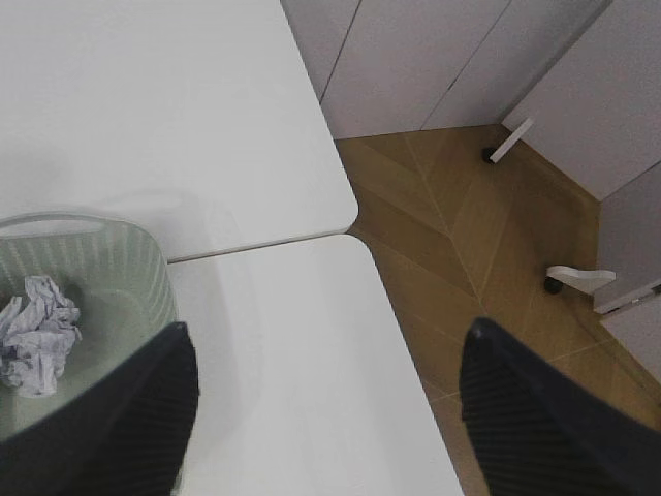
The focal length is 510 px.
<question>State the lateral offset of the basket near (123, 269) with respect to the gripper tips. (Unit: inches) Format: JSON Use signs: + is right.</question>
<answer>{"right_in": -6.3}</answer>
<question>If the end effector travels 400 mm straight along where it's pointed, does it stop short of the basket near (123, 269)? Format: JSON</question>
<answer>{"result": false}</answer>
